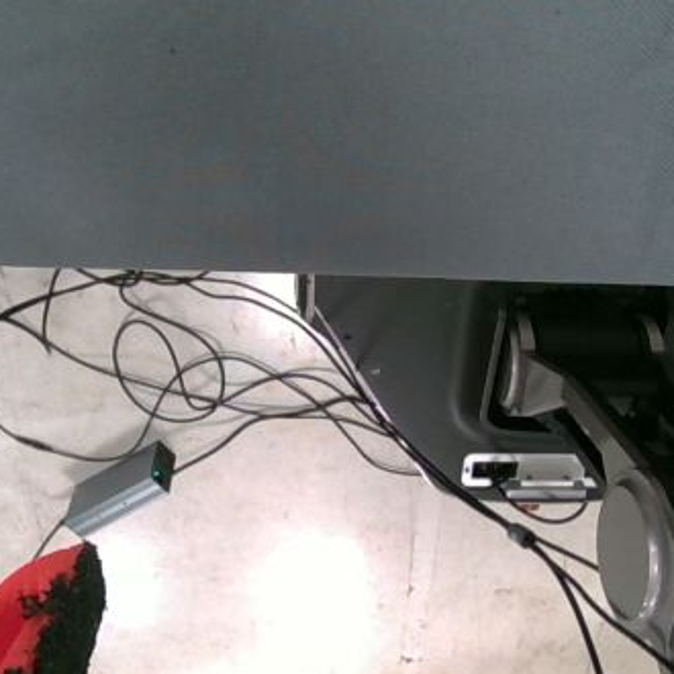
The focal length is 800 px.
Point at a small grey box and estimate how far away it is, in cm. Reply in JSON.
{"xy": [121, 493], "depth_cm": 138.9}
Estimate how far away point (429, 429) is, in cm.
100.6
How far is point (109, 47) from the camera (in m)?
0.19
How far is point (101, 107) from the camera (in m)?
0.20
